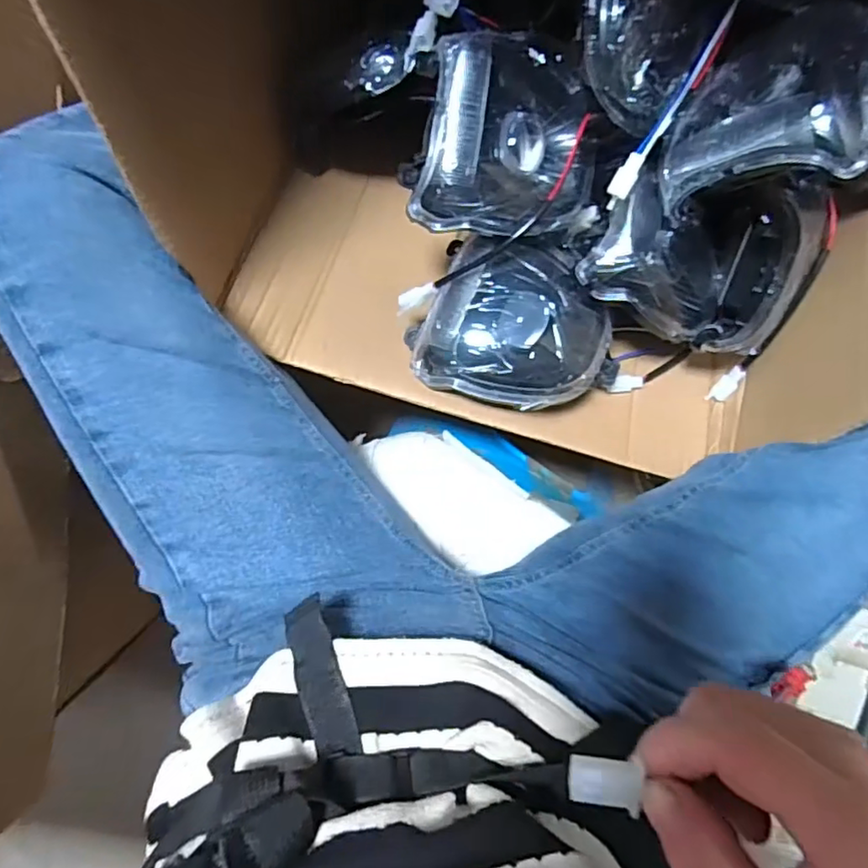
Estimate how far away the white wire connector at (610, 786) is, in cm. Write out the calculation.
Edges: (566, 781), (644, 790)
Physical size ~ 2.2 cm
Size in the image = sqrt((644 - 566)**2 + (790 - 781)**2) = 79 px
Focal length ~ 610 px
Depth = focal length * physical size / size in the image = 610 * 2.2 / 79 = 17.0 cm
